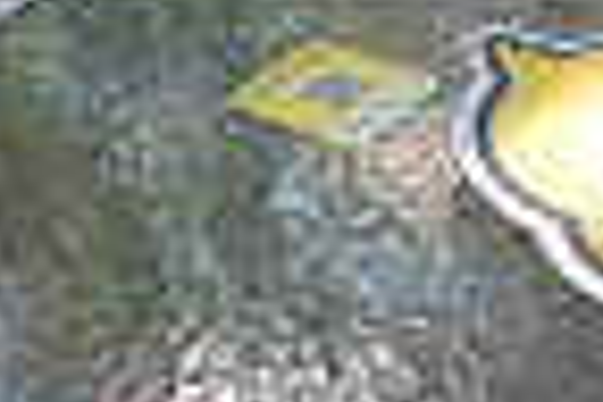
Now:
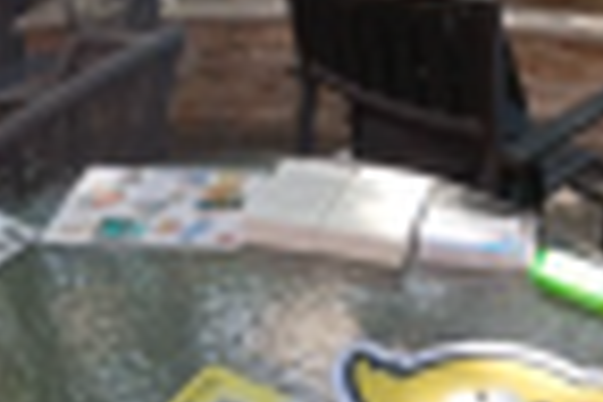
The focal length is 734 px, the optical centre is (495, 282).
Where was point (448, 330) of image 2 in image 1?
[600, 25]
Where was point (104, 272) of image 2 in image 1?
out of view
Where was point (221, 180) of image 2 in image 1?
out of view
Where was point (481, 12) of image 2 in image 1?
out of view
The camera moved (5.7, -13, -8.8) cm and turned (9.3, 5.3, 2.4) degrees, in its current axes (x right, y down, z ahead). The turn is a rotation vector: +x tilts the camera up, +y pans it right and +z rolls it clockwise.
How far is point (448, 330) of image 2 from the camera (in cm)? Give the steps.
Match in image 1: (600, 25)
Lens distortion: too large to triangulate
Depth: about 57.4 cm
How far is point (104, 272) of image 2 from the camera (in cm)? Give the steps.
Match in image 1: out of view, so can't triangulate
Depth: about 57.9 cm
